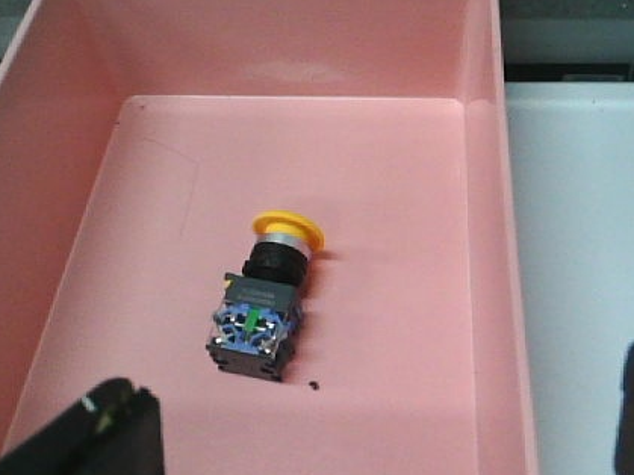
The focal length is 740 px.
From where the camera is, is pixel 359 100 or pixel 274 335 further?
pixel 359 100

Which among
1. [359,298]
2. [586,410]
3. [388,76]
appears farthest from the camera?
[388,76]

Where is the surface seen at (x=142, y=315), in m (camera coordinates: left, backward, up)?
(0.090, -0.395, -0.040)

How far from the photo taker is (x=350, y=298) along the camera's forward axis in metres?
0.390

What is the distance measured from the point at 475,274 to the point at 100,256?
0.669ft

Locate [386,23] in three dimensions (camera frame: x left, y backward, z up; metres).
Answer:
(-0.040, -0.422, 0.122)

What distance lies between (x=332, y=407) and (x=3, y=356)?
15.5cm

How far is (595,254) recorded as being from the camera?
395 millimetres

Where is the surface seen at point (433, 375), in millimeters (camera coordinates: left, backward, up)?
(-56, -359, -67)

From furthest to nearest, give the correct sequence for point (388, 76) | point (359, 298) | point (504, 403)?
point (388, 76) > point (359, 298) > point (504, 403)

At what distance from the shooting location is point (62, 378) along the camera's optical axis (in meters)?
0.379

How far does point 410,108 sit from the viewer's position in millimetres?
464

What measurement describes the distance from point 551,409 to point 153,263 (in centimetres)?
22.0

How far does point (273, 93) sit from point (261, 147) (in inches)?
1.68

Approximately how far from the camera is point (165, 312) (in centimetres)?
39.6

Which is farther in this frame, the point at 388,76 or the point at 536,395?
the point at 388,76

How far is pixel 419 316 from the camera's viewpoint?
37.9cm

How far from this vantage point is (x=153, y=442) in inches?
4.56

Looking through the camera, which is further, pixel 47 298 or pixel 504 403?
pixel 47 298

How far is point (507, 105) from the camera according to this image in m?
0.464

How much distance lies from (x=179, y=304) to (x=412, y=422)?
0.137 meters

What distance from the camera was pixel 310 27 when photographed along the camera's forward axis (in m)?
0.431

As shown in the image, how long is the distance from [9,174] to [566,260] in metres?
0.284
